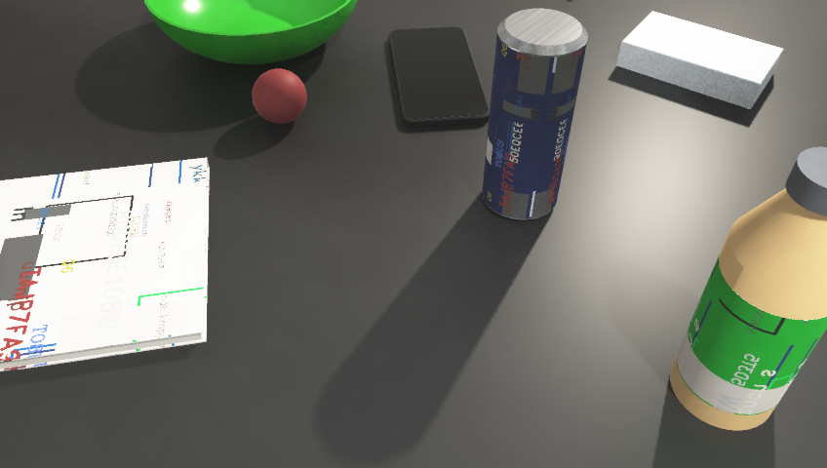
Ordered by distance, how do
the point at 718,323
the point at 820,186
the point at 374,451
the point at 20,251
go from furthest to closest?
the point at 20,251 > the point at 374,451 > the point at 718,323 > the point at 820,186

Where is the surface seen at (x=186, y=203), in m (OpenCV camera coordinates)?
(-0.156, -0.021, 0.490)

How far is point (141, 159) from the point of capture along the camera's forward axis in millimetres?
541

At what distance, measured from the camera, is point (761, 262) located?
12.13 inches

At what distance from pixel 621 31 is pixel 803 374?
0.396m

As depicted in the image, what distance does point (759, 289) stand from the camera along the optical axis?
0.312 meters

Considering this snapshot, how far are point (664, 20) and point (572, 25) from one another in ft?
0.916

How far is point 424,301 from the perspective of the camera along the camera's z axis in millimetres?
440

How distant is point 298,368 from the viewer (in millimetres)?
404

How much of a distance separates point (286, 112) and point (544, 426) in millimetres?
312

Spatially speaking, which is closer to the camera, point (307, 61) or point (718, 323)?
point (718, 323)

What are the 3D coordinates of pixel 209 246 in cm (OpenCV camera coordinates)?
(-13.6, 0.8, 47.4)

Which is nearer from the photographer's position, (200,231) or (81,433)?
(81,433)

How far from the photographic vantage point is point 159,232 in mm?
469

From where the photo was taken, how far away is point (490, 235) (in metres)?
0.482

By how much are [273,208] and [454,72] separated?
0.704 feet

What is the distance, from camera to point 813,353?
0.412 meters
